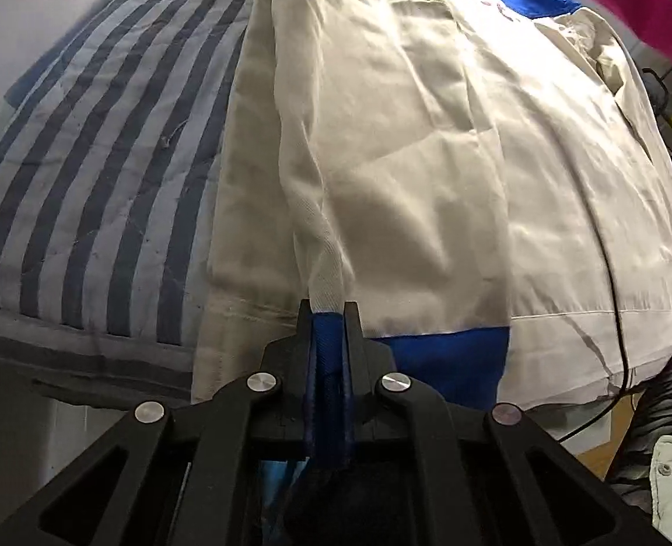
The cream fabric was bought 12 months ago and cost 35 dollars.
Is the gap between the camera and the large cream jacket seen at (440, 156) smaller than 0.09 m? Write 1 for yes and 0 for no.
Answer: 0
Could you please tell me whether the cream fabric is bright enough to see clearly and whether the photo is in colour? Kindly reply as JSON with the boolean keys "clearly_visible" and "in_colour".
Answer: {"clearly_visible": true, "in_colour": true}
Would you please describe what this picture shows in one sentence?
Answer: A black two-jawed gripper is at a large piece of cream fabric with blue areas, which lies beside a striped cloth, with a thin dark cord on the right.
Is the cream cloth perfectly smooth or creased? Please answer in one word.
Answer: Creased
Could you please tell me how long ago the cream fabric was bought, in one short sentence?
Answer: It was bought 12 months ago.
